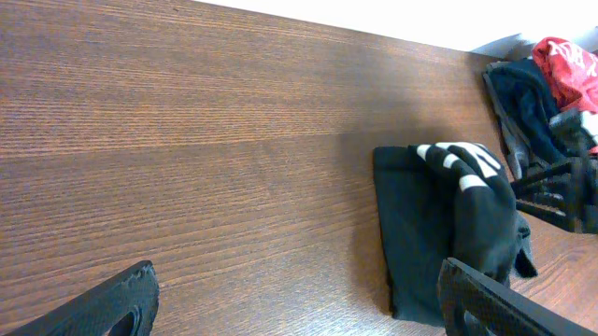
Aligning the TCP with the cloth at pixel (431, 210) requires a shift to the right.
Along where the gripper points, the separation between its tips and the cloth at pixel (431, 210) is 225 millimetres.
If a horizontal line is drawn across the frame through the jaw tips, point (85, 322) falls below it.
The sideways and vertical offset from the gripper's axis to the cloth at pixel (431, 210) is 154 millimetres to the right and 127 millimetres down.
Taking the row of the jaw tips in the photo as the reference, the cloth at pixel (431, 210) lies above it.
